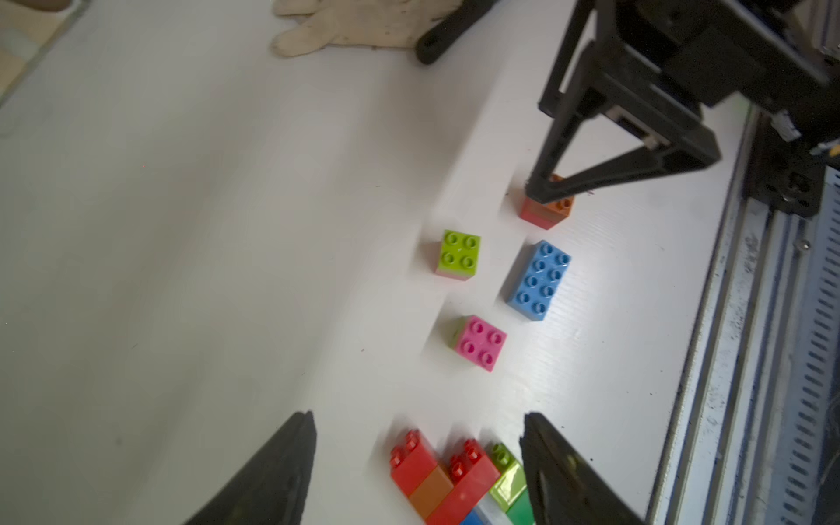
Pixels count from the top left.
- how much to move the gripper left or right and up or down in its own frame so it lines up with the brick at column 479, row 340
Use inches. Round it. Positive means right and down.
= (2, 3)
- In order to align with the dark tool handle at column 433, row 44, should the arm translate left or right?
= right
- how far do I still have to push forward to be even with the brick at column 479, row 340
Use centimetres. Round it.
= 12
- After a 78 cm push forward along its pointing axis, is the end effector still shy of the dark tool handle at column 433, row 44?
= No.
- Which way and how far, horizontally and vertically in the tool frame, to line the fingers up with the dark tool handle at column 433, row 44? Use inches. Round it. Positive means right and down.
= (1, -6)
